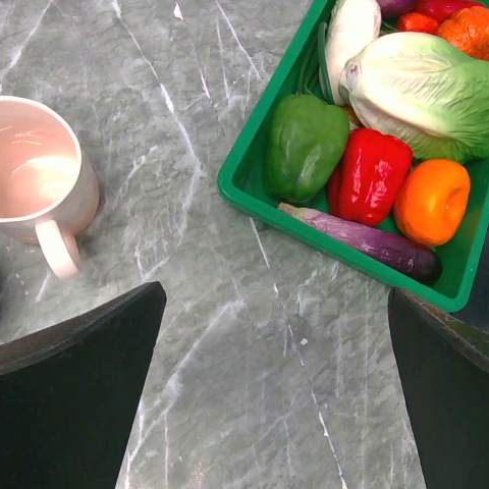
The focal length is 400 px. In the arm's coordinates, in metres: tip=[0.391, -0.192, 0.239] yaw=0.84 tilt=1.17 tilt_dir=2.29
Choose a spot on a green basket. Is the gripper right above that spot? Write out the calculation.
Green basket: at (240, 175)
Where the gripper would land: (215, 329)
Error right in the image ≈ 0.009 m
Error up in the image ≈ 0.131 m
Image right, in the arm's axes = (cos(yaw), sin(yaw)) = (cos(0.84), sin(0.84)) = (0.667, 0.745)
Image up, in the arm's axes = (-sin(yaw), cos(yaw)) = (-0.745, 0.667)
Move = error right × image right + error up × image up = 0.009 × (0.667, 0.745) + 0.131 × (-0.745, 0.667) = (-0.092, 0.094) m
Goal = tip + move = (0.391, -0.192) + (-0.092, 0.094) = (0.299, -0.098) m
Length of the move = √((-0.092)² + 0.094²) = 0.132 m
Lined up (within 0.02 m)? 0.132 ≥ 0.02, so no
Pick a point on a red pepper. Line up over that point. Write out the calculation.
Red pepper: at (365, 183)
Where the gripper would land: (215, 329)
Error right in the image ≈ 0.117 m
Error up in the image ≈ 0.128 m
Image right, in the arm's axes = (cos(yaw), sin(yaw)) = (cos(0.84), sin(0.84)) = (0.667, 0.745)
Image up, in the arm's axes = (-sin(yaw), cos(yaw)) = (-0.745, 0.667)
Move = error right × image right + error up × image up = 0.117 × (0.667, 0.745) + 0.128 × (-0.745, 0.667) = (-0.017, 0.173) m
Goal = tip + move = (0.391, -0.192) + (-0.017, 0.173) = (0.374, -0.019) m
Length of the move = √((-0.017)² + 0.173²) = 0.174 m
Lined up to begin with (within 0.02 m)? 0.174 ≥ 0.02, so no
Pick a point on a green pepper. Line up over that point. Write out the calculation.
Green pepper: at (308, 132)
Where the gripper would land: (215, 329)
Error right in the image ≈ 0.060 m
Error up in the image ≈ 0.162 m
Image right, in the arm's axes = (cos(yaw), sin(yaw)) = (cos(0.84), sin(0.84)) = (0.667, 0.745)
Image up, in the arm's axes = (-sin(yaw), cos(yaw)) = (-0.745, 0.667)
Move = error right × image right + error up × image up = 0.060 × (0.667, 0.745) + 0.162 × (-0.745, 0.667) = (-0.081, 0.153) m
Goal = tip + move = (0.391, -0.192) + (-0.081, 0.153) = (0.310, -0.039) m
Length of the move = √((-0.081)² + 0.153²) = 0.173 m
Lined up to begin with (within 0.02 m)? 0.173 ≥ 0.02, so no
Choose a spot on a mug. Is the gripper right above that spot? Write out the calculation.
Mug: at (32, 185)
Where the gripper would land: (215, 329)
Error right in the image ≈ -0.163 m
Error up in the image ≈ 0.114 m
Image right, in the arm's axes = (cos(yaw), sin(yaw)) = (cos(0.84), sin(0.84)) = (0.667, 0.745)
Image up, in the arm's axes = (-sin(yaw), cos(yaw)) = (-0.745, 0.667)
Move = error right × image right + error up × image up = -0.163 × (0.667, 0.745) + 0.114 × (-0.745, 0.667) = (-0.194, -0.045) m
Goal = tip + move = (0.391, -0.192) + (-0.194, -0.045) = (0.197, -0.237) m
Length of the move = √((-0.194)² + (-0.045)²) = 0.199 m
Lined up (within 0.02 m)? 0.199 ≥ 0.02, so no
